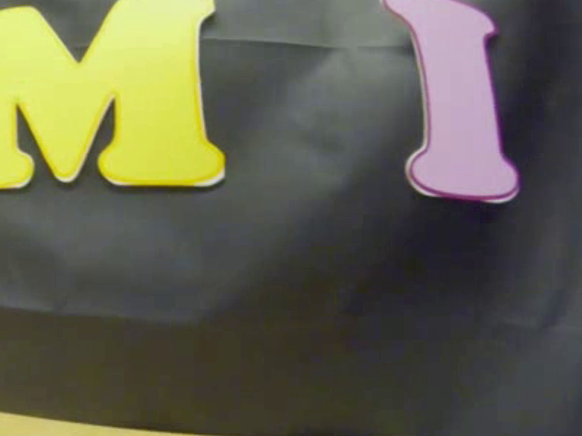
The distance between the lens and the spot at pixel x=164, y=129 is 56.5 cm.
The spot at pixel x=234, y=261 lies at roughly 56.1 cm from the camera.
The straight-line distance between the spot at pixel x=296, y=31 and the spot at pixel x=234, y=261 is 35.0 cm.
The camera is separated from the spot at pixel x=136, y=123 by 56.3 cm.
From the lens, the spot at pixel x=323, y=327 is about 57.1 cm away.
